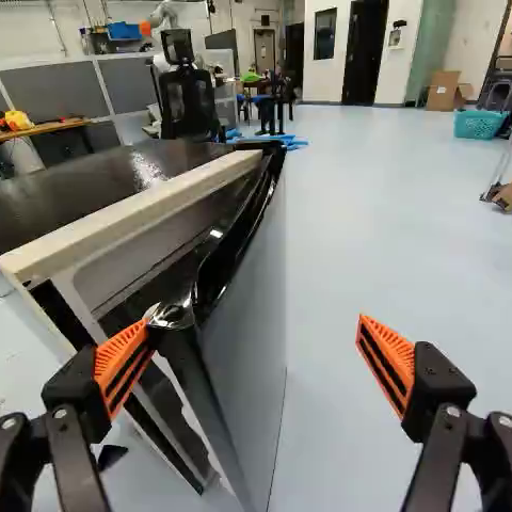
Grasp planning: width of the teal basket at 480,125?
Something like 33.9 cm.
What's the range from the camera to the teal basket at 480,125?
Roughly 312.7 cm from the viewpoint.
